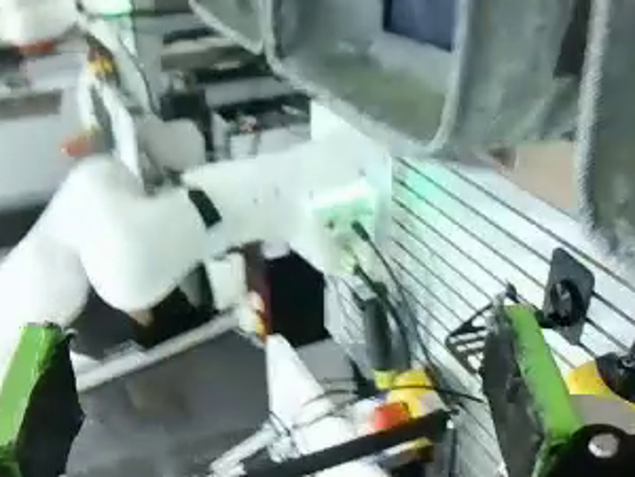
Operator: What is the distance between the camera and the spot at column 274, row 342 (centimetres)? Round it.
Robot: about 128 centimetres
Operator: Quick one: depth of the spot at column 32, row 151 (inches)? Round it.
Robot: about 168 inches
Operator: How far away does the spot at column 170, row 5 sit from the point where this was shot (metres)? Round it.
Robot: about 2.37 metres
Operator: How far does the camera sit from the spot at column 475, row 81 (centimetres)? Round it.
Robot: about 36 centimetres
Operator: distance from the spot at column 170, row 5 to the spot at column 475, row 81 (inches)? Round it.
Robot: about 86 inches
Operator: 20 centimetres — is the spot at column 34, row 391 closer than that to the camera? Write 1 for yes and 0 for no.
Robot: 1
